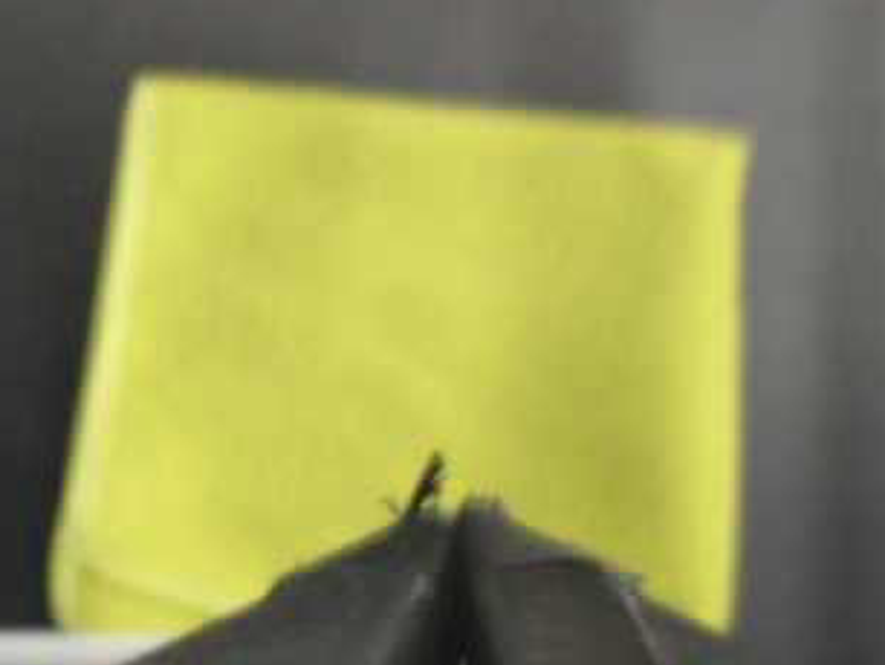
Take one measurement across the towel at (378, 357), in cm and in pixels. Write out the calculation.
Real size ≈ 15.2 cm
Edges: (88, 353), (742, 364)
Size in the image = √((742 - 88)² + (364 - 353)²) = 654 px
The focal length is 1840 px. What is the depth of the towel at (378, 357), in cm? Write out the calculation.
Depth = focal length × real size / size in the image = 1840 × 15.2 / 654 = 42.8 cm
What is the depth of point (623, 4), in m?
0.461
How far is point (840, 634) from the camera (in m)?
0.403
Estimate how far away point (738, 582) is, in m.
0.408
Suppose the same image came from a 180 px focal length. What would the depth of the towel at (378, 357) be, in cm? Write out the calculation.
Depth = focal length × real size / size in the image = 180 × 15.2 / 654 = 4.2 cm
